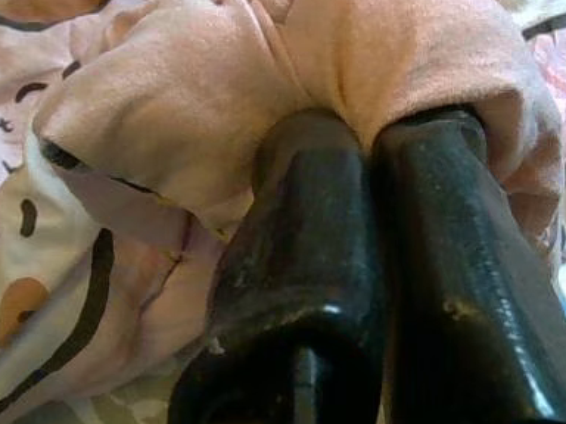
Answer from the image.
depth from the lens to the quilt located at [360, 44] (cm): 8.7
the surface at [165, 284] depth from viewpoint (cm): 30.0
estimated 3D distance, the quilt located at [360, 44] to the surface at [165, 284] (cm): 23.2
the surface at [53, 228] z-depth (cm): 25.9
